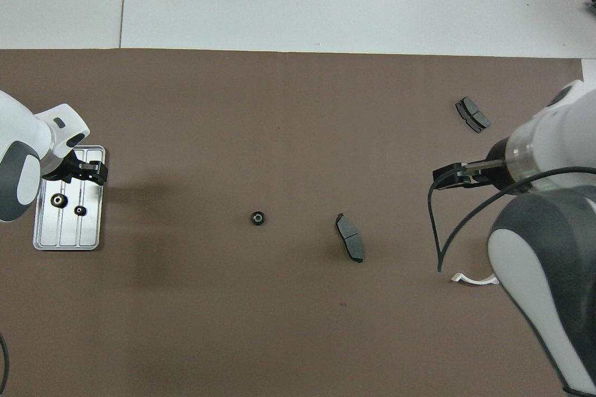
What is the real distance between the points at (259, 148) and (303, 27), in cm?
32.7
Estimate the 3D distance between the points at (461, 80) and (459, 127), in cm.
12.3
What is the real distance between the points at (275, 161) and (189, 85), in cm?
28.2
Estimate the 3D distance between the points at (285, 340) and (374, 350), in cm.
19.9
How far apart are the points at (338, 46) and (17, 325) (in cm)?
97.6
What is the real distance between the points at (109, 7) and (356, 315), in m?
0.956
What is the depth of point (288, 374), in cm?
82.6
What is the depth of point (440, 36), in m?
0.939
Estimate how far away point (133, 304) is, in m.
0.846
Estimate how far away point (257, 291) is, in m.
0.853
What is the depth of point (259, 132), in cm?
90.1
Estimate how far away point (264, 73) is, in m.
0.925
